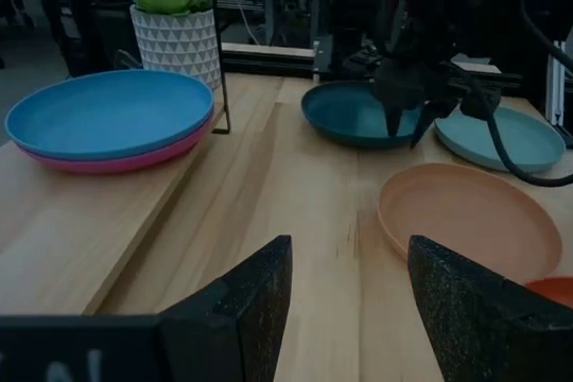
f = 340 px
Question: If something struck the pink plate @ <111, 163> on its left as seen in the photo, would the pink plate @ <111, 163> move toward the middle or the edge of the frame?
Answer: The middle

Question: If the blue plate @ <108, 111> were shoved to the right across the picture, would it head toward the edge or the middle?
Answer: The middle

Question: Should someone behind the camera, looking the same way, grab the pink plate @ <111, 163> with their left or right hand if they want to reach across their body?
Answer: Right

